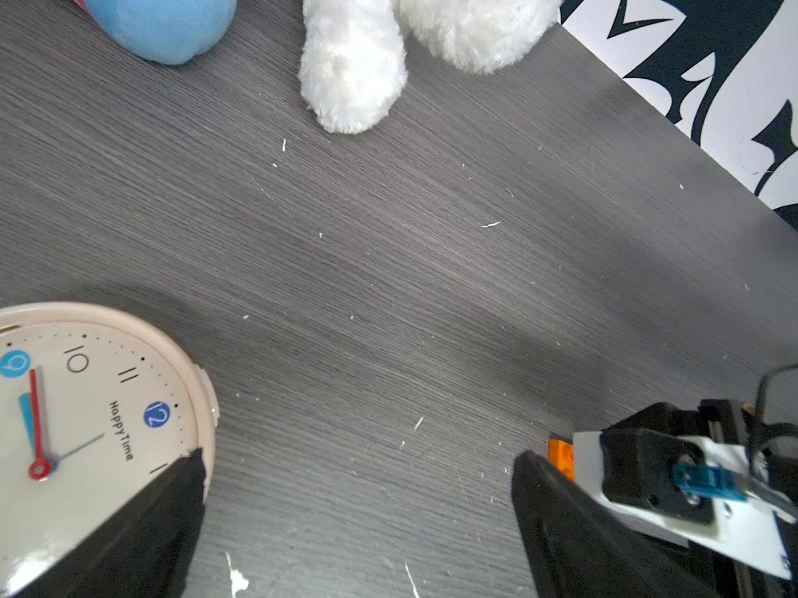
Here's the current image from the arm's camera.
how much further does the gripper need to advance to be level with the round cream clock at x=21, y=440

Approximately 3.2 cm

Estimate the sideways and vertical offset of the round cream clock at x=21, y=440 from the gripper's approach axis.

Left by 13.3 cm / down by 2.4 cm

